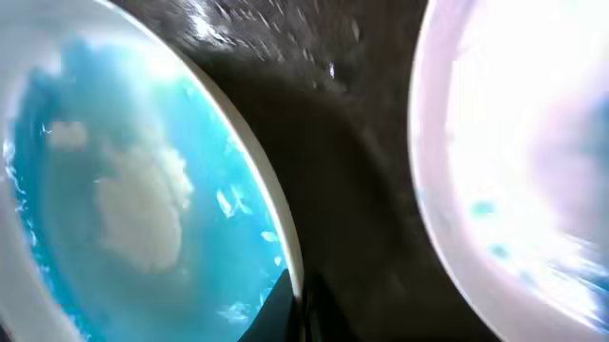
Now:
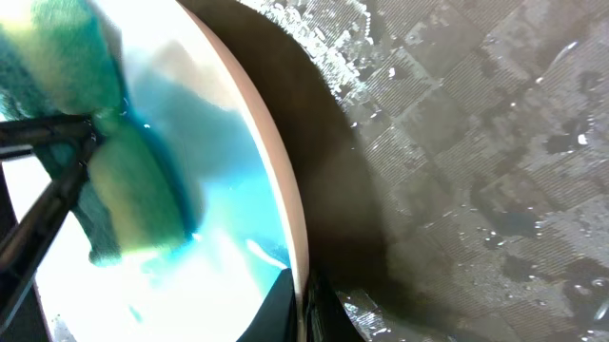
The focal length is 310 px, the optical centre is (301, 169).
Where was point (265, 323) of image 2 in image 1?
on the gripper
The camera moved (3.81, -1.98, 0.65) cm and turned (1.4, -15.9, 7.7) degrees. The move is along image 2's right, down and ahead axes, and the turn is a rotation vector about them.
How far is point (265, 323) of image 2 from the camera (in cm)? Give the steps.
Same point in image 1: it moves with the camera, so can't triangulate
Estimated depth ~ 6.1 cm
